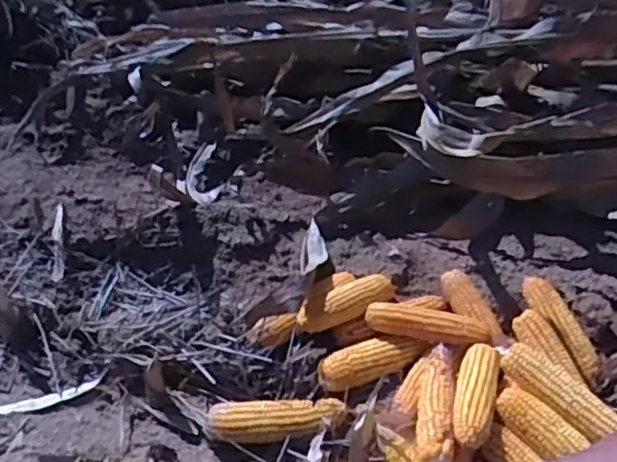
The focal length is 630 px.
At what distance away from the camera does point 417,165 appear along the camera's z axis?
1.138 m

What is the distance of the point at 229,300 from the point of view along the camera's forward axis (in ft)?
3.487

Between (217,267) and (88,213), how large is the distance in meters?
0.268

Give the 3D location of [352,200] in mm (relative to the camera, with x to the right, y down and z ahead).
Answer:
(79, -54, 1117)

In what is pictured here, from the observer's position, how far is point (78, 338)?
98.0 centimetres

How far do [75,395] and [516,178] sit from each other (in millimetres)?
752

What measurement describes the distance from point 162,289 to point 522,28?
0.824 metres

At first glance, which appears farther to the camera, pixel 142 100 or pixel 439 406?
pixel 142 100

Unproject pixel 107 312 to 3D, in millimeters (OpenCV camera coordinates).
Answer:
(-338, 137, 1057)

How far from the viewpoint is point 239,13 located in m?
1.366

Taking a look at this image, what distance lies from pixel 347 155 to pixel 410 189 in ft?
0.597

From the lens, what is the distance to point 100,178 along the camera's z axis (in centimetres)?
127.8

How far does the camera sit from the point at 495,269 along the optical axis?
38.22 inches

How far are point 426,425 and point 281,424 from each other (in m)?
0.191

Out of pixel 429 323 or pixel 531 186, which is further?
pixel 531 186

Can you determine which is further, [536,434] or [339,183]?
[339,183]

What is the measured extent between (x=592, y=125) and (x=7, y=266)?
3.364ft

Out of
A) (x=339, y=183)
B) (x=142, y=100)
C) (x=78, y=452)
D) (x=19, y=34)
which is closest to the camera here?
(x=78, y=452)

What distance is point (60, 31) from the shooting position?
60.29 inches

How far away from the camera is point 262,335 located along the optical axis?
0.919 meters

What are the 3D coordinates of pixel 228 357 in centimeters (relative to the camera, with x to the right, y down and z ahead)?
(-11.5, 18.1, 89.8)

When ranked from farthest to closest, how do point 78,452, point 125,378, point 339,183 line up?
point 339,183 > point 125,378 > point 78,452

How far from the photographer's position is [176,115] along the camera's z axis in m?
1.402
